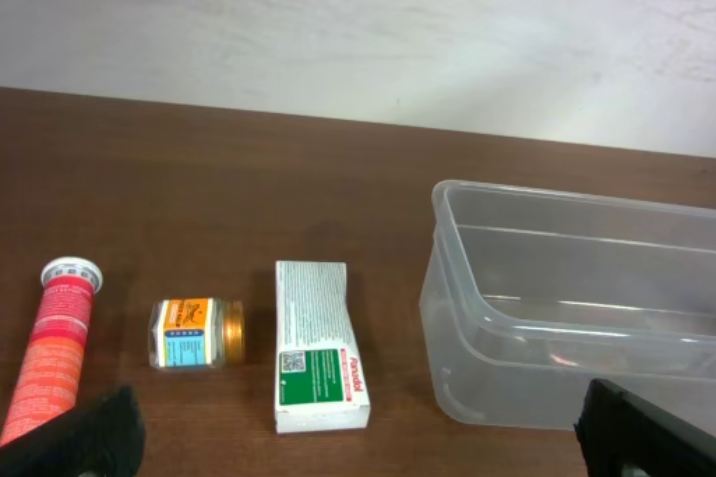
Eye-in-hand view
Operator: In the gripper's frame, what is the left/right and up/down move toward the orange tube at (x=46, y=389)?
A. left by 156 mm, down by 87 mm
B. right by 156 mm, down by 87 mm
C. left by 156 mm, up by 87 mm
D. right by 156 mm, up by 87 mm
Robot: A. left by 156 mm, down by 87 mm
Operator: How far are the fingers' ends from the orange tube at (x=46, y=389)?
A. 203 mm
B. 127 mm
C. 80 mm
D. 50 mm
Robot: A. 203 mm
